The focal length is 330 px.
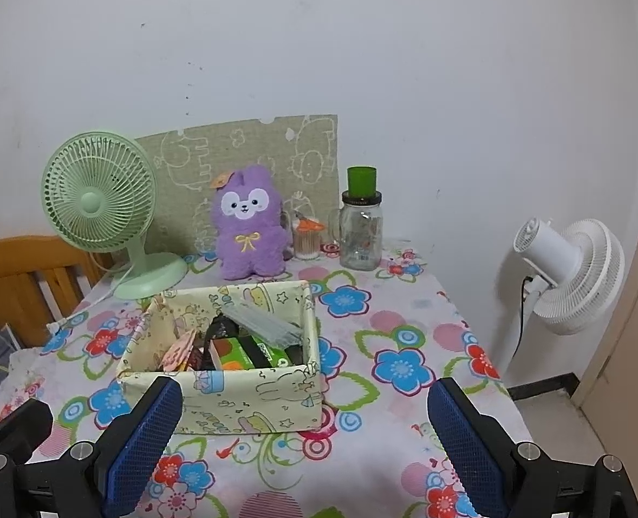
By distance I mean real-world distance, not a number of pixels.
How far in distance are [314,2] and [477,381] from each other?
0.71 meters

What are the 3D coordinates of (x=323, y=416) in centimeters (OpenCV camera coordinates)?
(0.6, 16.9, 33.1)

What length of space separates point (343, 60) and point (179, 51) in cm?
33.1

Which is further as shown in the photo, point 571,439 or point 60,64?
point 571,439

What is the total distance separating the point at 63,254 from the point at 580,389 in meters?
1.86

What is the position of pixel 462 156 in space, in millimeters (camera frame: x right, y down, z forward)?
(324, -237, 680)

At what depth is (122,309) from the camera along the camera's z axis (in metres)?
0.53

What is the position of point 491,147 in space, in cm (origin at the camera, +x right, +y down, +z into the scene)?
(40.0, -26.6, 67.3)

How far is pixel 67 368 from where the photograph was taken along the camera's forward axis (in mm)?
386

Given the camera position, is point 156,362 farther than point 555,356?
No

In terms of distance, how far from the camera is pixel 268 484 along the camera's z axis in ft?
0.84

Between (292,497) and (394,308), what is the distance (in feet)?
1.09

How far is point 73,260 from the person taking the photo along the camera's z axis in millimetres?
670

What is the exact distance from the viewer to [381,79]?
0.60 metres

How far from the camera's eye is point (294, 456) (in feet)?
0.94

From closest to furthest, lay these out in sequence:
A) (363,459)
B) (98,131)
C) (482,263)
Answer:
(363,459) → (98,131) → (482,263)

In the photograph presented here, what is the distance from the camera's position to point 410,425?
12.34 inches

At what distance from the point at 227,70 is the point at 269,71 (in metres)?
0.08

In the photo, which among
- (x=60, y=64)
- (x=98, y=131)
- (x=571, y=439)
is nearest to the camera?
(x=98, y=131)

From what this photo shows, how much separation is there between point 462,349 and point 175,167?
2.100ft

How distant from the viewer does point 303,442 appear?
11.86 inches

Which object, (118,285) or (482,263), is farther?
(482,263)

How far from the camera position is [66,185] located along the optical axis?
418 mm
